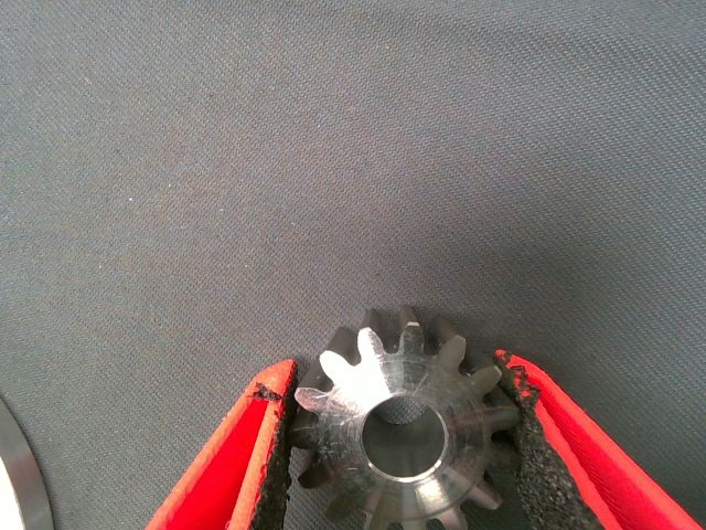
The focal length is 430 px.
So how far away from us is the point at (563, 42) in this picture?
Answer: About 0.096 meters
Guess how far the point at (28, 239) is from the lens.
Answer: About 0.104 meters
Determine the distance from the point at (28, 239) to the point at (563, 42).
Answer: About 0.137 meters
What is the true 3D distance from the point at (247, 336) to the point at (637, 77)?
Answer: About 0.109 meters
